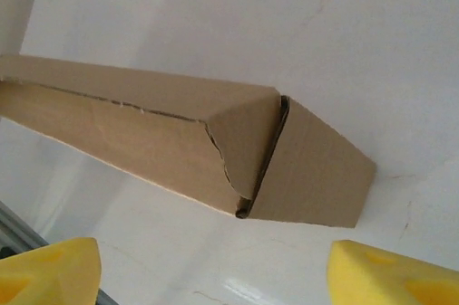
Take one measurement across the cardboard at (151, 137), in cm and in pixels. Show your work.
Actual size: about 27.2 cm
Edge pixels: (8, 118), (375, 168)
Apparent size = sqrt((375 - 8)^2 + (168 - 118)^2) = 370 px
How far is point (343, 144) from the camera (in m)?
0.202
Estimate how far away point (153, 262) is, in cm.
37.7
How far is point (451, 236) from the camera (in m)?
0.231
